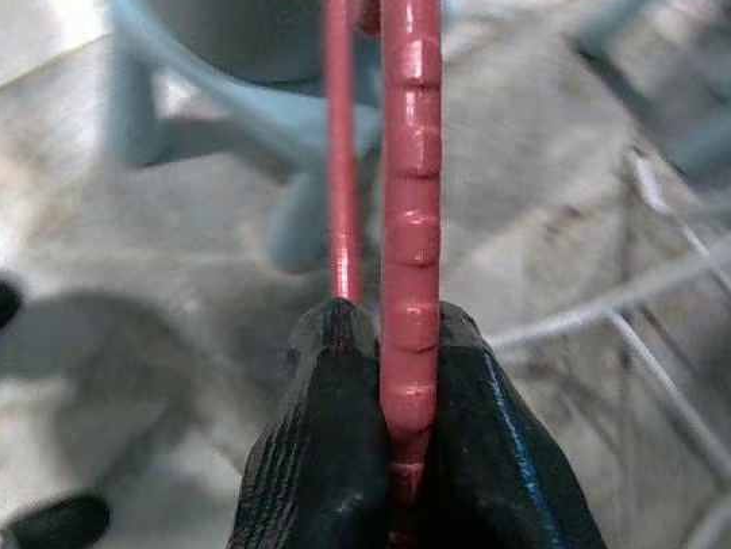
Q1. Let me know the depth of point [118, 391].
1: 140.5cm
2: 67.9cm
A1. 2

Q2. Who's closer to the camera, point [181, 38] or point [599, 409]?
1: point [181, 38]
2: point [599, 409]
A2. 1

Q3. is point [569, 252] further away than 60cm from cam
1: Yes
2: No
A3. 1

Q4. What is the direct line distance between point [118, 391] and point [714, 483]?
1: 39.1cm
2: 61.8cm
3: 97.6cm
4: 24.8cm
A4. 3

